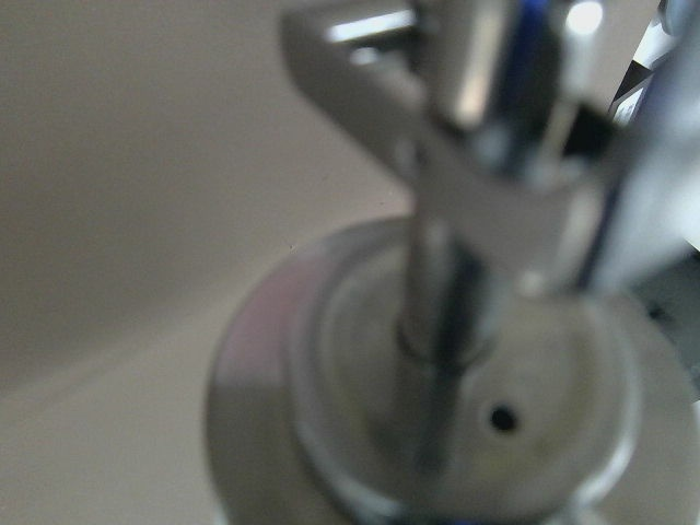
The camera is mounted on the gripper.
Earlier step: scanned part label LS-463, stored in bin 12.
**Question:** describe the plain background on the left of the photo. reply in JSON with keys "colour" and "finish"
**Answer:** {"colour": "beige-grey", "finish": "plain and smooth"}

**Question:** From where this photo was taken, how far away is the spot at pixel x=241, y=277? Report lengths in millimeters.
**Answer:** 419 mm

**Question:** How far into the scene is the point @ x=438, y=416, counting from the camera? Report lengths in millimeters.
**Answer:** 147 mm

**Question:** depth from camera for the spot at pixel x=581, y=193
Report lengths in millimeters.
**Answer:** 107 mm

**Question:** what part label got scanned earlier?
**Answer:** LS-463

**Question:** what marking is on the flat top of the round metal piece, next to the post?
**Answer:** a small dark round hole

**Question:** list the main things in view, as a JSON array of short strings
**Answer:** ["round silver metal piece", "upright metal post", "blurry metal bracket-like part", "plain beige-grey surface"]

